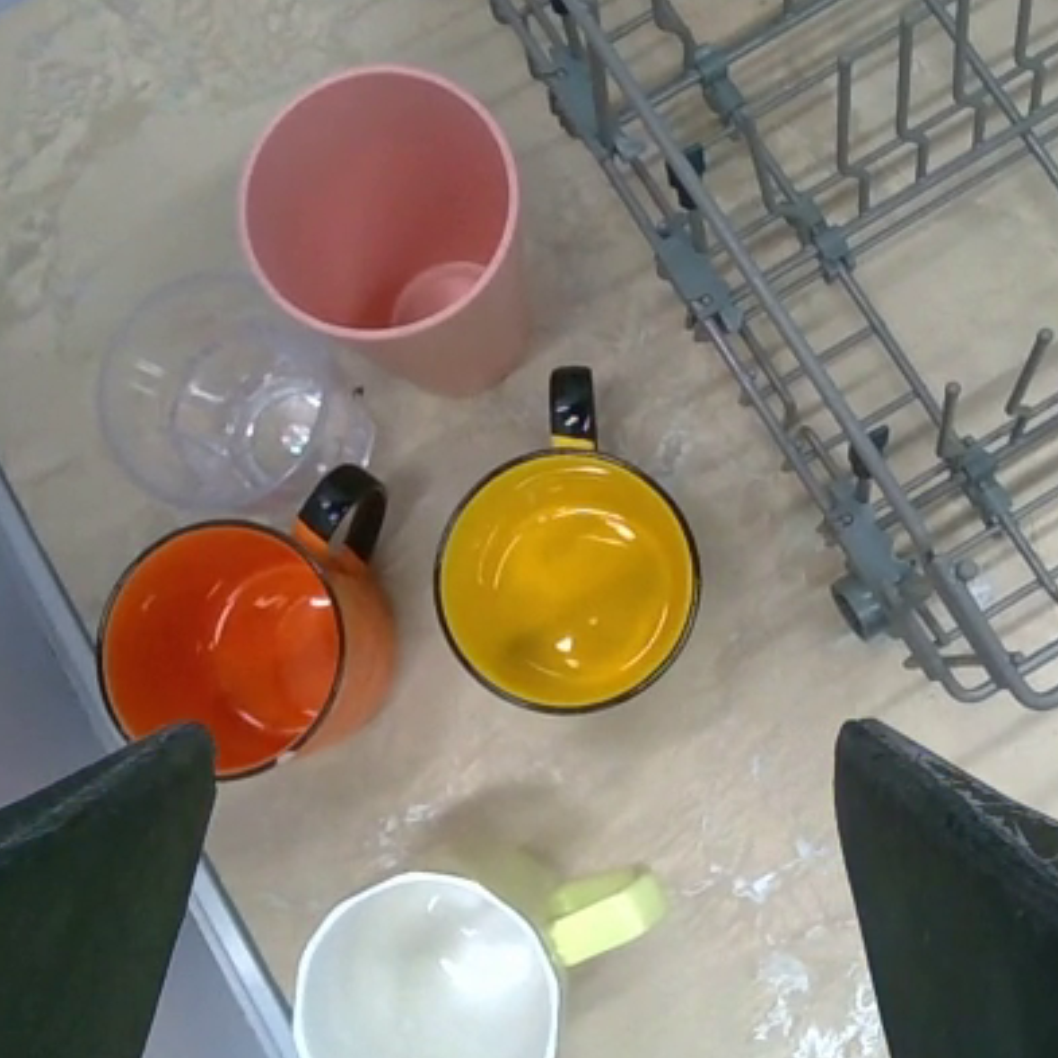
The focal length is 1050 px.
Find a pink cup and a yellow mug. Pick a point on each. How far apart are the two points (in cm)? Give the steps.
Pink cup: at (383, 184), depth: about 37.1 cm
Yellow mug: at (432, 981), depth: about 42.0 cm
Offset across the image: about 30.2 cm
Depth offset = 42.0 - 37.1 = 4.9 cm
Straight-line distance = sqrt(offset across the image^2 + depth offset^2) = sqrt(30.2^2 + 4.9^2) = 30.6 cm
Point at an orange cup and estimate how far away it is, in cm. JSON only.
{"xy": [246, 628], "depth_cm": 43.4}
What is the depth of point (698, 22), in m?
0.445
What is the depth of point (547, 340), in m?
0.442
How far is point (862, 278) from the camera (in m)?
0.434
